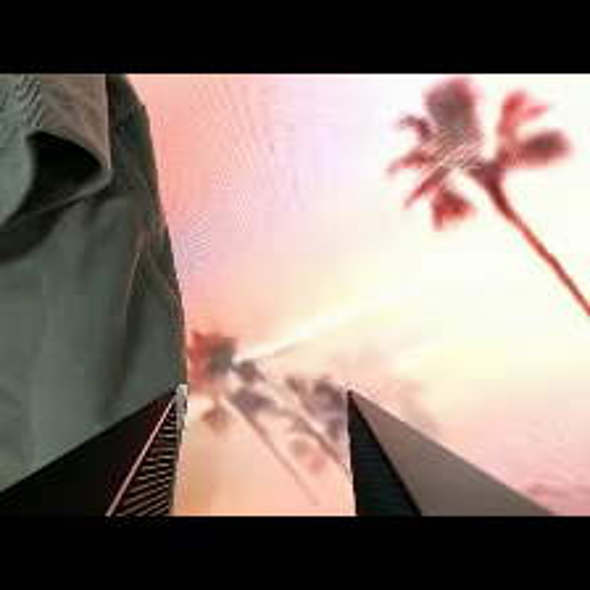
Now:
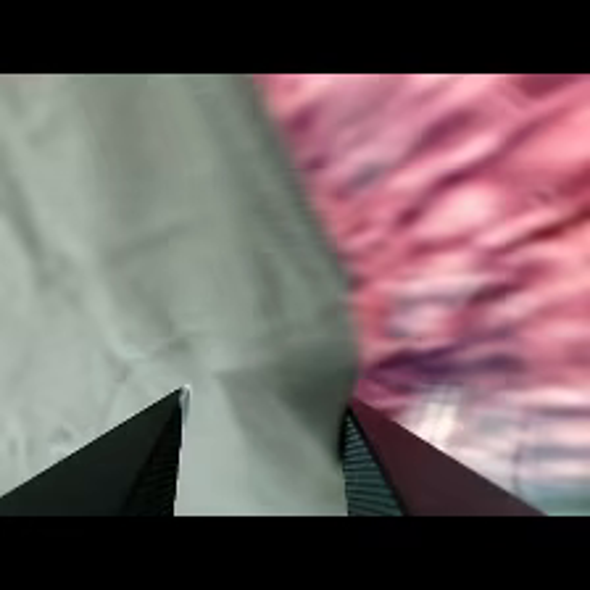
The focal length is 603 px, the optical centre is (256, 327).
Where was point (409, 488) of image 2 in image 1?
on the gripper
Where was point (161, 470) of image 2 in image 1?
on the gripper
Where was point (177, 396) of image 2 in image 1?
on the gripper
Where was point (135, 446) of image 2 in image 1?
on the gripper
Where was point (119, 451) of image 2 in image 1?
on the gripper
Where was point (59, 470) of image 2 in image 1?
on the gripper
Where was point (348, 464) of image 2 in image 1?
on the gripper
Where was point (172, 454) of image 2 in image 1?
on the gripper
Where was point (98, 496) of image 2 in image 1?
on the gripper
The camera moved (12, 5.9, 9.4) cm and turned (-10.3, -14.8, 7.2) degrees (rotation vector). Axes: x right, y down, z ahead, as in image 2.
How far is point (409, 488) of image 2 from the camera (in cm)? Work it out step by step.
Match in image 1: it moves with the camera, so can't triangulate
Estimated depth ≈ 11.4 cm
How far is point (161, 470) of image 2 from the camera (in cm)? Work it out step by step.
Match in image 1: it moves with the camera, so can't triangulate
Estimated depth ≈ 14.0 cm
